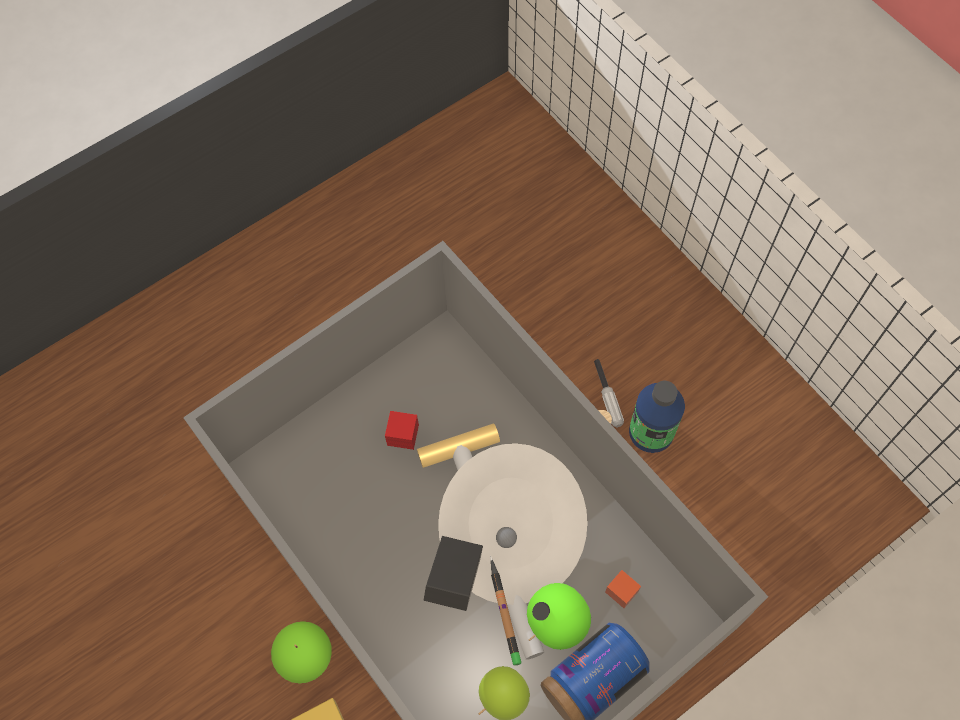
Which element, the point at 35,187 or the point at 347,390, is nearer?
the point at 35,187

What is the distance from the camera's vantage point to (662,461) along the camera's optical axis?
1462mm

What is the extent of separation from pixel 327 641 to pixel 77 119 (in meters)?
1.650

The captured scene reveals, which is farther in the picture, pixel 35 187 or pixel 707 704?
pixel 707 704

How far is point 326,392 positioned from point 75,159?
443mm

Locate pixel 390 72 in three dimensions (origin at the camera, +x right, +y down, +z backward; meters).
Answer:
(-0.130, -0.416, -1.564)

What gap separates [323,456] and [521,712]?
0.431 m

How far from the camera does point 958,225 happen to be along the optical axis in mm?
2327

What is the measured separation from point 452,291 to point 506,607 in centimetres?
43.4

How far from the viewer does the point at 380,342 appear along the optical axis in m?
1.498

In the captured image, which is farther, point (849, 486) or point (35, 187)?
point (849, 486)

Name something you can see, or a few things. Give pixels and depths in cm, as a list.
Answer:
- plate [522, 506]: 138.4 cm

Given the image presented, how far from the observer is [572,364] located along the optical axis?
1526 millimetres

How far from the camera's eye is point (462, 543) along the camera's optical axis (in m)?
1.311

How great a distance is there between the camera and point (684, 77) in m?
1.354

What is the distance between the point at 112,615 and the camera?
1.387m

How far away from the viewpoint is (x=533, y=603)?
131.5 centimetres

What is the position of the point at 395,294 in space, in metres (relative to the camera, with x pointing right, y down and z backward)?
(-0.111, -0.086, -1.420)
